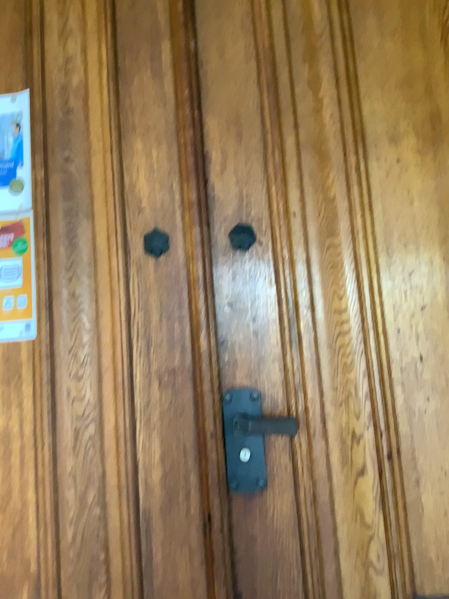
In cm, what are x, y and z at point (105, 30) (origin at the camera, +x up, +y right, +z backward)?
(65, -29, -124)

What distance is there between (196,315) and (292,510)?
467mm

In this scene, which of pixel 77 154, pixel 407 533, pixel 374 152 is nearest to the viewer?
pixel 407 533

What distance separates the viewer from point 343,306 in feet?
3.61

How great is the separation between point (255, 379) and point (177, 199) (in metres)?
0.46

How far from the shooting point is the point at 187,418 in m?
1.11

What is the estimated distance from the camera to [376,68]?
1168mm

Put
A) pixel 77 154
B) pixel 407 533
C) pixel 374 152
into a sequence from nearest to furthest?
pixel 407 533
pixel 374 152
pixel 77 154

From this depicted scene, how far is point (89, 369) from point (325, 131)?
78cm

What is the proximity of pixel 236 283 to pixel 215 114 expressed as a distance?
0.41 metres

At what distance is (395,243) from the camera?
1114mm

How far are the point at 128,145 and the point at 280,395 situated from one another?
69 cm

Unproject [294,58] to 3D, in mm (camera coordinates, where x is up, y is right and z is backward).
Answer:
(561, 170, -1190)

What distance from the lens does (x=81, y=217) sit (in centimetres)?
120

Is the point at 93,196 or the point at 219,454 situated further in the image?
the point at 93,196

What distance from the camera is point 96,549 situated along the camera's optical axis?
110 centimetres

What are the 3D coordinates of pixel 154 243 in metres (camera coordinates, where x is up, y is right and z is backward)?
(0.12, -0.16, -1.17)

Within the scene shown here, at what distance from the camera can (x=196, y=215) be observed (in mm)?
1141

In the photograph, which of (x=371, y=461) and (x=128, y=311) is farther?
(x=128, y=311)

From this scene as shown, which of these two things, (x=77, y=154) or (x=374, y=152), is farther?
(x=77, y=154)

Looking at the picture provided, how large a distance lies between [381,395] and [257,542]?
42 cm

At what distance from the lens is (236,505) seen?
108 centimetres

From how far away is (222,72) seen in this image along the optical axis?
121 cm
